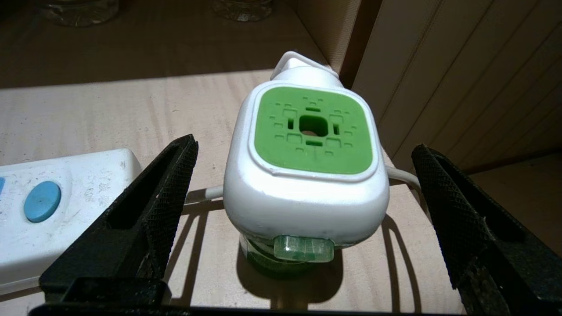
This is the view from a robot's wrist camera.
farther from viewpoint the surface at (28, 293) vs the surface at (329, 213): the surface at (28, 293)
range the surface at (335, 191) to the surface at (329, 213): 0.7 cm
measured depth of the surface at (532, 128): 103.7 cm
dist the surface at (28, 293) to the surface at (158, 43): 22.2 cm
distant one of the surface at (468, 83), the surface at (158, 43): the surface at (468, 83)
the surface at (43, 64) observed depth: 23.4 cm
